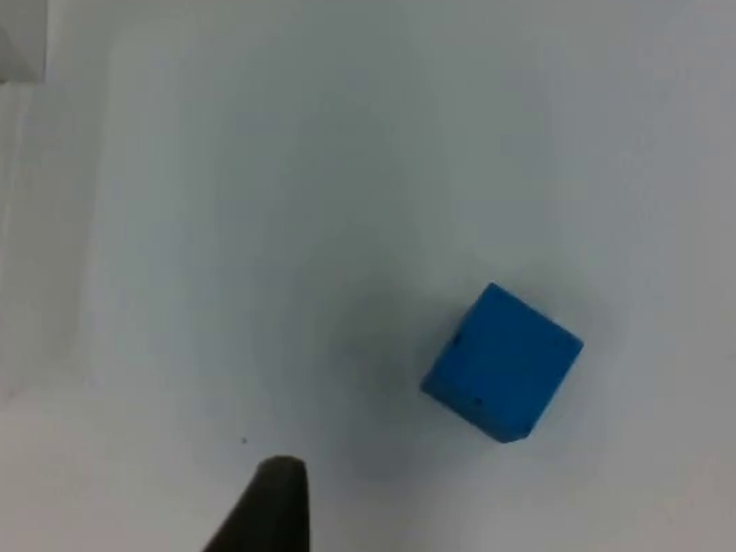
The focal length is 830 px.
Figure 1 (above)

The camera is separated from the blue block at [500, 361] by 35.6 centimeters.
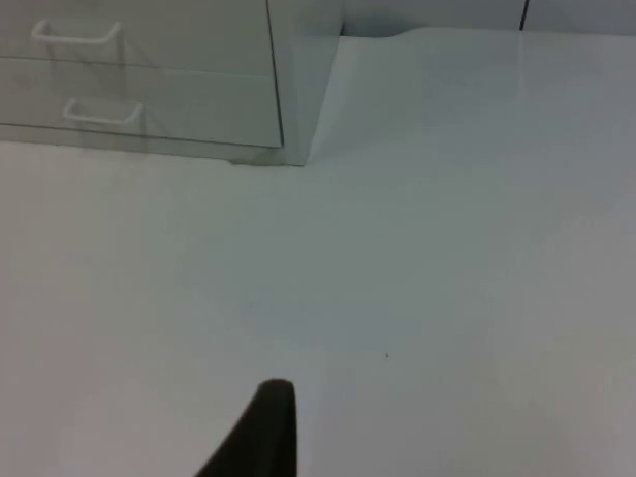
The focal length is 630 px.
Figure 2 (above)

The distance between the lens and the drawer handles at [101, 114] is 57.6 centimeters.
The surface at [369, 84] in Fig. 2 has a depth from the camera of 66.7 centimeters.
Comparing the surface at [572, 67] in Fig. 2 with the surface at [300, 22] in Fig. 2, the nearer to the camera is the surface at [300, 22] in Fig. 2.
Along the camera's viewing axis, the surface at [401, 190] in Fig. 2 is 55.6 centimeters out.
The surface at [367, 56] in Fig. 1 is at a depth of 44.9 centimeters.
